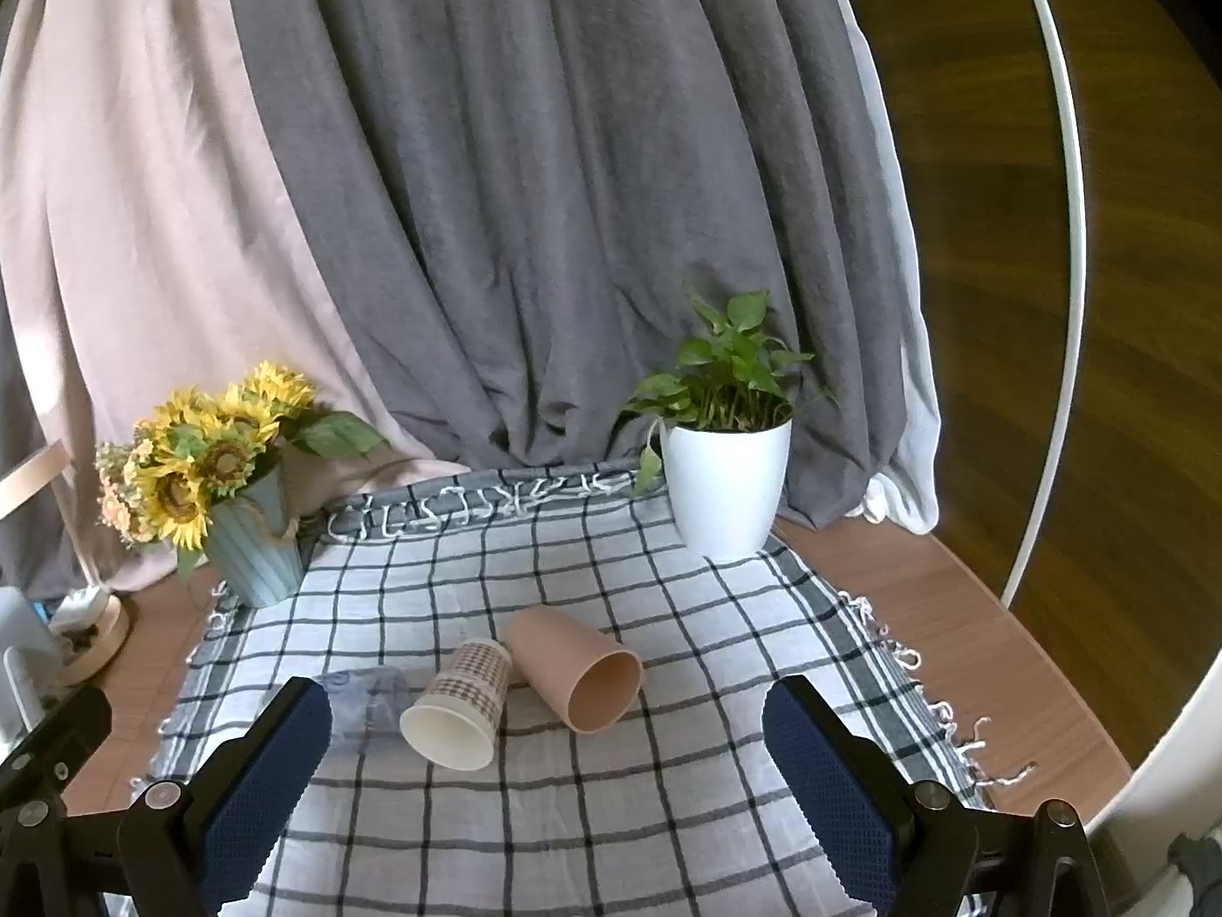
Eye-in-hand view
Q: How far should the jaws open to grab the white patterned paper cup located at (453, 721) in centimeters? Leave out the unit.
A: 6
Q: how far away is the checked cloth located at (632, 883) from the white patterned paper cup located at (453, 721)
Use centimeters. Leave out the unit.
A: 17
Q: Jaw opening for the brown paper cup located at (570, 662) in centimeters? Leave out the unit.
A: 7
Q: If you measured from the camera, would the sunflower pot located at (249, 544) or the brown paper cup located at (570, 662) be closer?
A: brown paper cup
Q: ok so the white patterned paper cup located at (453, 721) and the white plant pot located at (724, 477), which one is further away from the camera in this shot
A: white plant pot
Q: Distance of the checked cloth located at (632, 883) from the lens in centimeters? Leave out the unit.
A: 29
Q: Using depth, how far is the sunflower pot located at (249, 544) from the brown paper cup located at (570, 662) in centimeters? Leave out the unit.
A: 40
